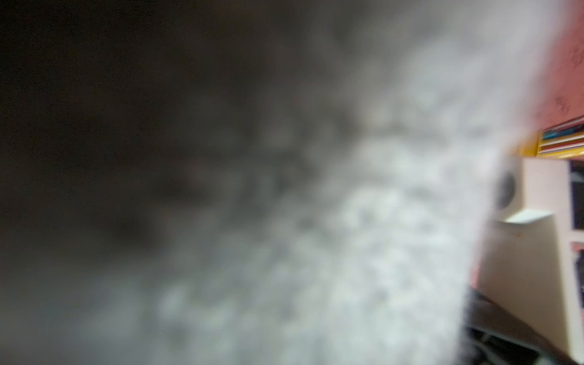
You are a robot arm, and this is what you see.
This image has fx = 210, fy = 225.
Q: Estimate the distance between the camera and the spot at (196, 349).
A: 0.045 metres.
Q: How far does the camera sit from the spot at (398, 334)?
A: 0.057 metres.
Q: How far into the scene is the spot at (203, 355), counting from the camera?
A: 0.046 metres.
